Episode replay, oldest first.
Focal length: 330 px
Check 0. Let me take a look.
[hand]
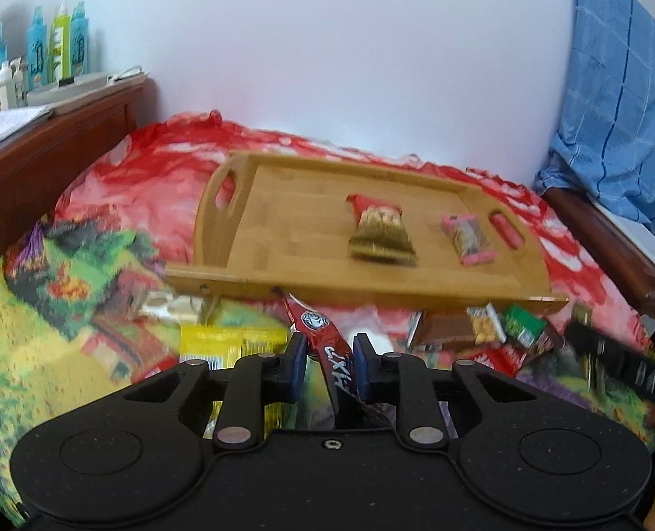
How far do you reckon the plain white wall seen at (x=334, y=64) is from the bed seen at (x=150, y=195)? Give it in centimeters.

Around 46.1cm.

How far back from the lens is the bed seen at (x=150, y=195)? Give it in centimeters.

Around 34.1cm.

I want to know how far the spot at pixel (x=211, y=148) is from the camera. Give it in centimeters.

Around 48.8cm.

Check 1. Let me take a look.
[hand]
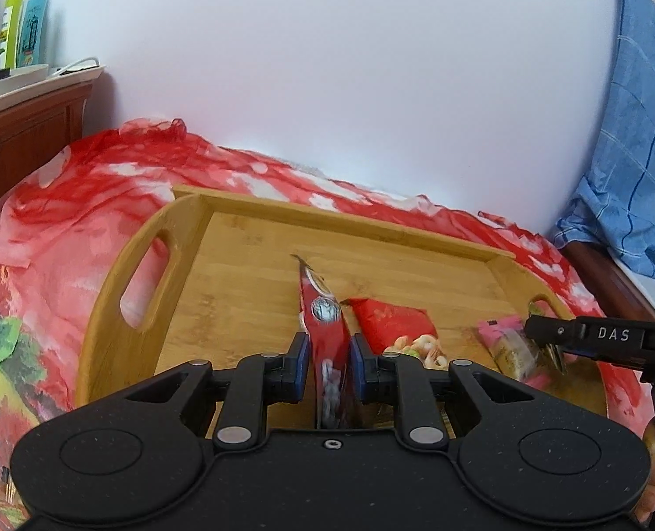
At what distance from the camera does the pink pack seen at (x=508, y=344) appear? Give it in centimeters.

Around 21.0cm.

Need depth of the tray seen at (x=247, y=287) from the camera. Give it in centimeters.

Around 22.2cm.

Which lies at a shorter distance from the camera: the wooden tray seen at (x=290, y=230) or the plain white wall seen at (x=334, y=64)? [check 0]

The wooden tray.

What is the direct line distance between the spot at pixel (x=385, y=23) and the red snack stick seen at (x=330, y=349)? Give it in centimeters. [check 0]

Around 65.2cm.

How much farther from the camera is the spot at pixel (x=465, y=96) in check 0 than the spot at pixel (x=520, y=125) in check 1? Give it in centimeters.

10.8cm.

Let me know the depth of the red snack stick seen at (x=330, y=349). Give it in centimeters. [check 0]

Around 14.3cm.

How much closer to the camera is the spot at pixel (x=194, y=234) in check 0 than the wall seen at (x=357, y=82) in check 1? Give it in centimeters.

21.3cm.

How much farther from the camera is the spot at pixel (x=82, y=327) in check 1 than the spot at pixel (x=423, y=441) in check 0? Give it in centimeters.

10.4cm.

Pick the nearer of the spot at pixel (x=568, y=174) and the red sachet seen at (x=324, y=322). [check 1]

The red sachet seen at (x=324, y=322).

